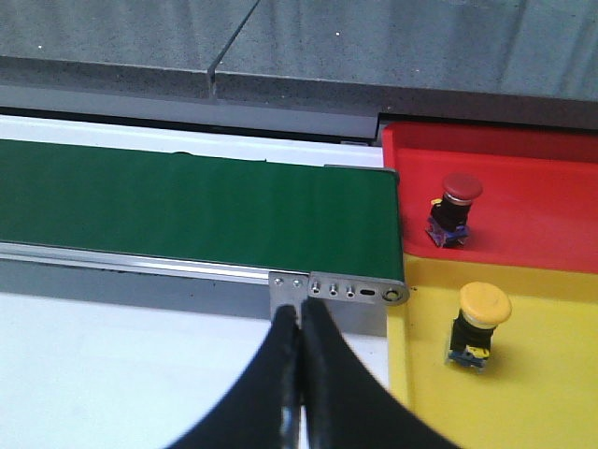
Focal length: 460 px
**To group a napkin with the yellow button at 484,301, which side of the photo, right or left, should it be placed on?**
right

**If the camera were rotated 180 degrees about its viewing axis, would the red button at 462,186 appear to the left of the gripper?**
yes

